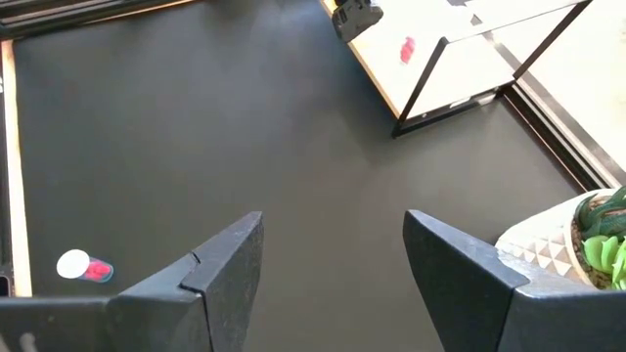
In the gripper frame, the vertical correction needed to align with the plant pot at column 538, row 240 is 116 mm down.
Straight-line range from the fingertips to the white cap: 329 mm.
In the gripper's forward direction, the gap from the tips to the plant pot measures 180 mm.
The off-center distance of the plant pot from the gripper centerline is 217 mm right.
